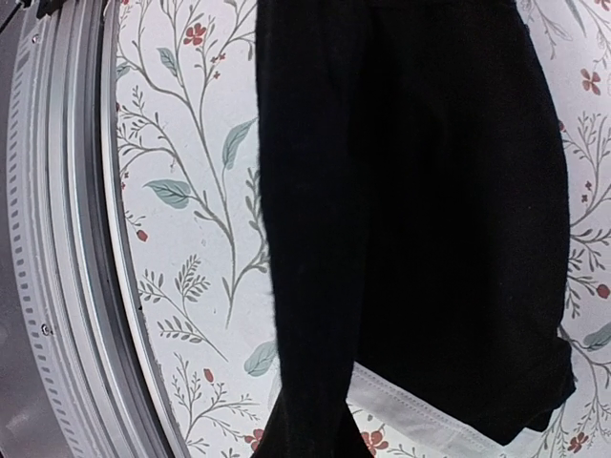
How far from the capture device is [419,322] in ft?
0.425

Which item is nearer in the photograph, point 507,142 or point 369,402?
point 507,142

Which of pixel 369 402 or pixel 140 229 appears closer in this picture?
pixel 369 402

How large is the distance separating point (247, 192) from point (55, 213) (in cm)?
16.6

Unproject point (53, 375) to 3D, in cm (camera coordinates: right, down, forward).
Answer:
(-22.4, 13.2, 20.5)

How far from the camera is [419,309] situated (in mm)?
130

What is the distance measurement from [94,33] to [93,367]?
0.264 metres

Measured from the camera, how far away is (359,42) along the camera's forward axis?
12.3cm

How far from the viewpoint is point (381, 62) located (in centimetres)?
12.8

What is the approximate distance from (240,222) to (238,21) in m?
0.111

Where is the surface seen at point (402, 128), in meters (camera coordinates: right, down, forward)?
(0.040, -0.041, 0.128)

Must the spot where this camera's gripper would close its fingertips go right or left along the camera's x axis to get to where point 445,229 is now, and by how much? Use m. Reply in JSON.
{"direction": "right", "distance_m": 0.056}

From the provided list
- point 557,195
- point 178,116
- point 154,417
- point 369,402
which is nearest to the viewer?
point 557,195

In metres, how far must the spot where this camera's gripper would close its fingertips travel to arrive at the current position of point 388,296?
0.056

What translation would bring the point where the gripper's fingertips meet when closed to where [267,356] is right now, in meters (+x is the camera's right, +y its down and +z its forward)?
(-0.021, 0.012, 0.059)

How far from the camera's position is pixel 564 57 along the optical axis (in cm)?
10.9

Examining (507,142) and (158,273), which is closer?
(507,142)

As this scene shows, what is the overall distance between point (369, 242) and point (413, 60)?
0.273 feet

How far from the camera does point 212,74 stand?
156 mm

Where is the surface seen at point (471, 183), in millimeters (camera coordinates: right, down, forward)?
(67, -18, 121)

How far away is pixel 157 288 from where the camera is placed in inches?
6.65

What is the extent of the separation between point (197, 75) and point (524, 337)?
0.683 feet

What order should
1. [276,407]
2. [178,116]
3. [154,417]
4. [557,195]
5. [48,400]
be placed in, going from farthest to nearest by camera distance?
[48,400]
[154,417]
[178,116]
[557,195]
[276,407]

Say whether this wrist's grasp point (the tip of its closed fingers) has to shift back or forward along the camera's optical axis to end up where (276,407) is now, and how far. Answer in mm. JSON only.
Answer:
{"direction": "back", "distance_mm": 19}

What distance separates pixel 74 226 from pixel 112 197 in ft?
0.114

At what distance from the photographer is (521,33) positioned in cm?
11.1

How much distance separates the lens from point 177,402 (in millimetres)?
170
